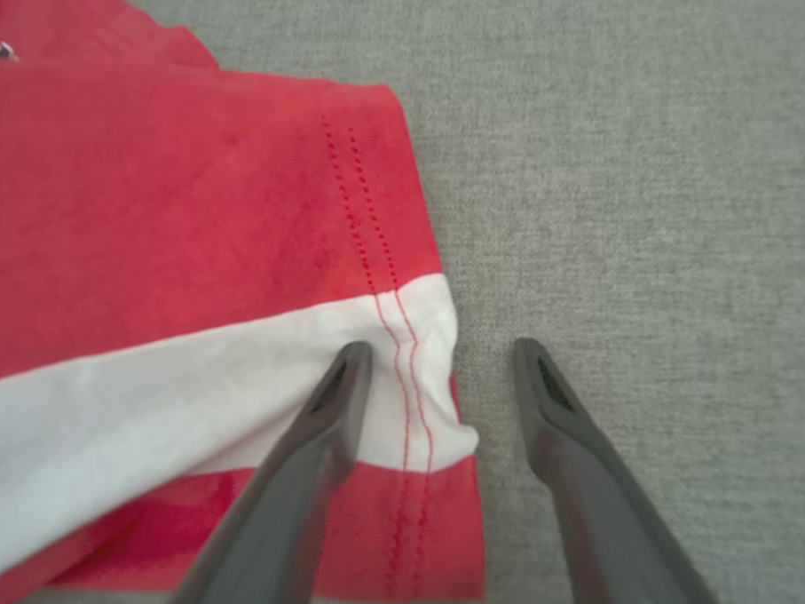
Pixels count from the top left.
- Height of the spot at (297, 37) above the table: 0 centimetres
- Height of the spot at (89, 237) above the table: 2 centimetres
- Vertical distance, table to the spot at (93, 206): 2 centimetres
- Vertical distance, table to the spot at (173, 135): 2 centimetres
